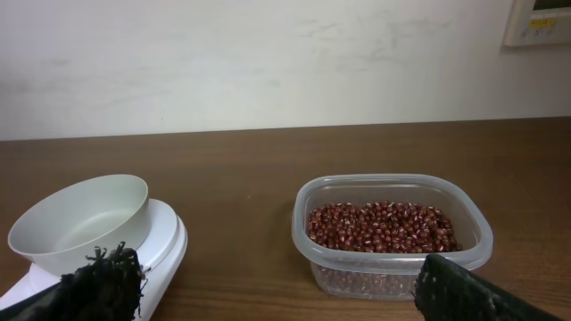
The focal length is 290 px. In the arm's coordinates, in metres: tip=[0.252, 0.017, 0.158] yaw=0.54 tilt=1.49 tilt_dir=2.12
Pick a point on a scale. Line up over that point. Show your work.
Scale: at (161, 250)
Going straight down, the gripper lands: below the image
Error right in the image ≈ -0.136 m
Error up in the image ≈ 0.145 m
Image right, in the arm's axes = (cos(yaw), sin(yaw)) = (cos(0.54), sin(0.54)) = (0.858, 0.514)
Image up, in the arm's axes = (-sin(yaw), cos(yaw)) = (-0.514, 0.858)
Move = error right · image right + error up · image up = -0.136 · (0.858, 0.514) + 0.145 · (-0.514, 0.858) = (-0.191, 0.055) m
Goal = tip + move = (0.252, 0.017) + (-0.191, 0.055) = (0.061, 0.072) m
Distance to move = √((-0.191)² + 0.055²) = 0.199 m
Lined up before the move (within 0.02 m)? 0.199 ≥ 0.02, so no
